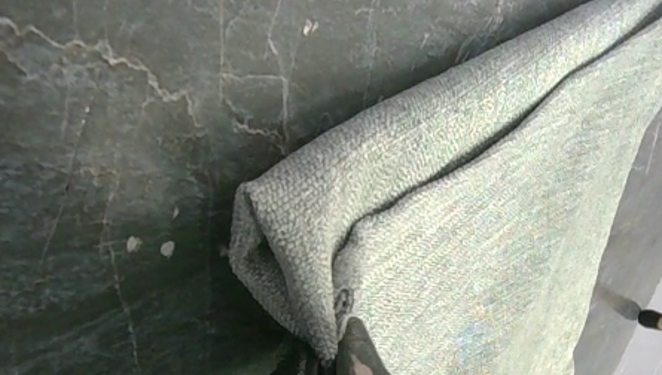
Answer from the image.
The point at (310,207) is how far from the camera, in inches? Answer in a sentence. The point at (310,207) sits 4.6 in from the camera.
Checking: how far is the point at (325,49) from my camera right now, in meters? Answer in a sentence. From the viewpoint of this photo, the point at (325,49) is 0.120 m away.
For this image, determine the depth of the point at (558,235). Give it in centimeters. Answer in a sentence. The range from the camera to the point at (558,235) is 26.3 cm.
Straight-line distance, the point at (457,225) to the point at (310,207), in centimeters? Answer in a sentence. In the real scene, the point at (457,225) and the point at (310,207) are separated by 7.5 cm, point to point.
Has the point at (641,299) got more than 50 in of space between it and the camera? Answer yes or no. no
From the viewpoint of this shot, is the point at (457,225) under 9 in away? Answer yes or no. yes
